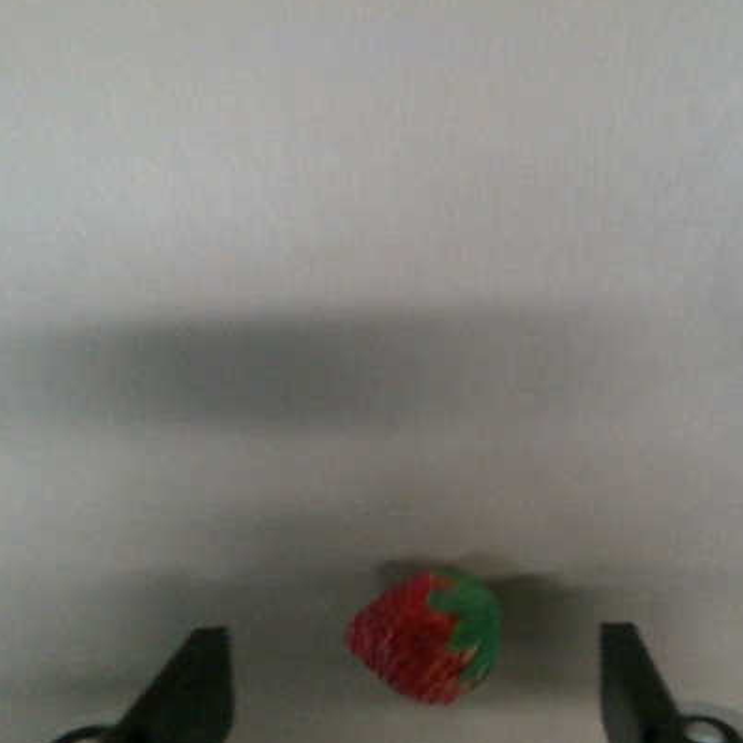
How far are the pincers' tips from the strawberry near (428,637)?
0.4 centimeters
